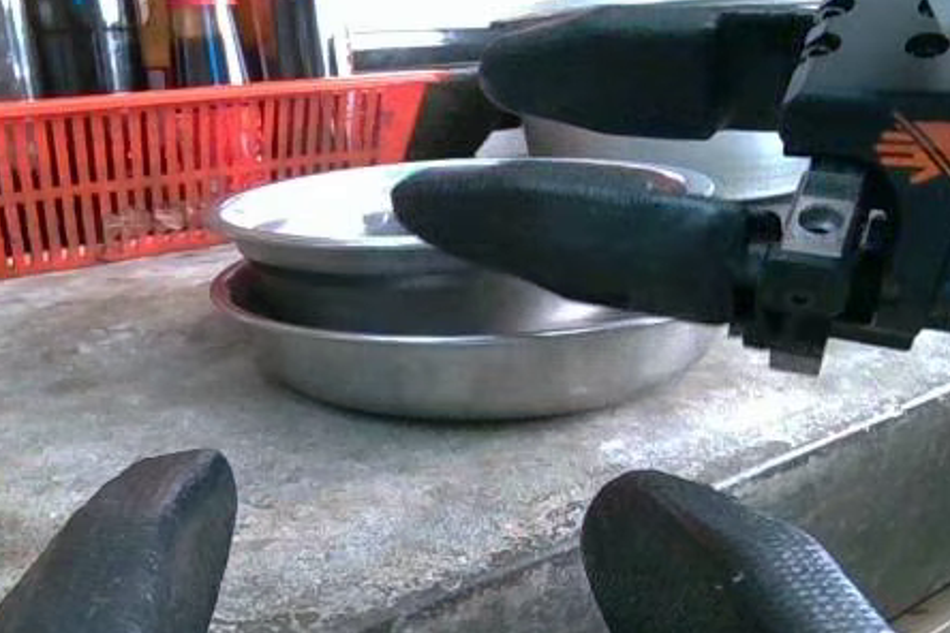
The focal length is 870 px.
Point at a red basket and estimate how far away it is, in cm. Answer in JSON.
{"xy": [69, 180], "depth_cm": 42.5}
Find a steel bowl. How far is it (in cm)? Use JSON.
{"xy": [595, 356], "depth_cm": 21.0}
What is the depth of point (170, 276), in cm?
41.6
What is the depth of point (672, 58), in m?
0.181
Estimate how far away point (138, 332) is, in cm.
33.5
